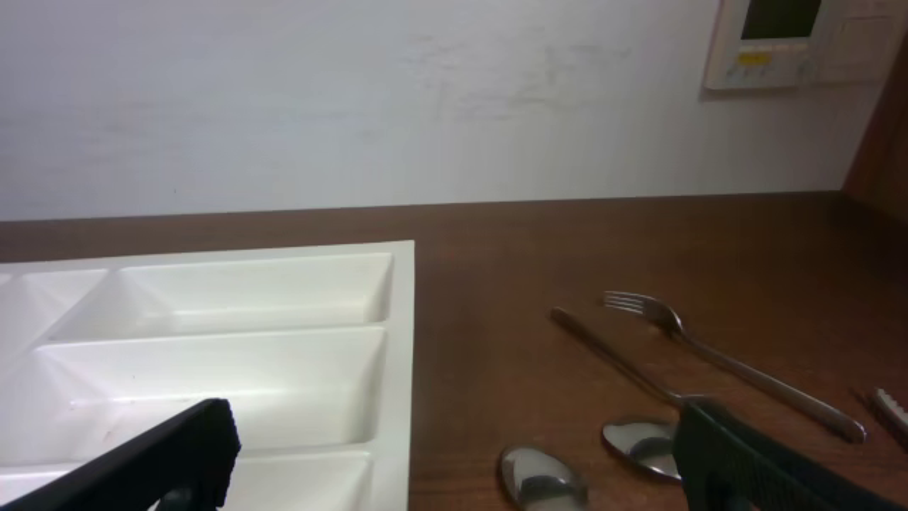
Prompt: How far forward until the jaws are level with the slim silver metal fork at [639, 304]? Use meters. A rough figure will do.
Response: about 0.28 m

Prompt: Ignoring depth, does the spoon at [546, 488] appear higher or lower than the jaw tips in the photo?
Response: lower

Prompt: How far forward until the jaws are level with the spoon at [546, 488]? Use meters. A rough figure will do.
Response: about 0.11 m

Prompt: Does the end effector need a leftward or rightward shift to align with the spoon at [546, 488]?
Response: right

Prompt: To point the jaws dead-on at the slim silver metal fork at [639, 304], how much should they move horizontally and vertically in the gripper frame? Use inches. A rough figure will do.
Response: right 7 in; down 6 in

